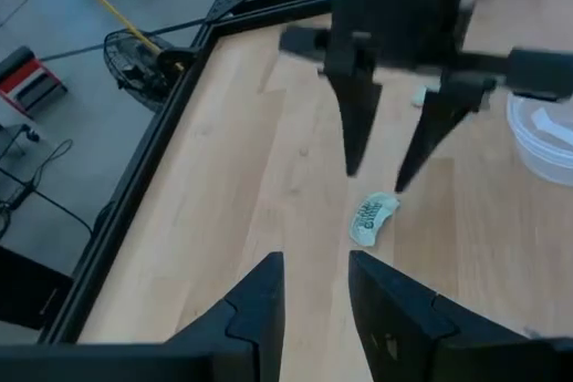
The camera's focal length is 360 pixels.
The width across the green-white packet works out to 2.6 cm.
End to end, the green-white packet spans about 5.6 cm.
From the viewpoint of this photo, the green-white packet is 31.7 cm away.
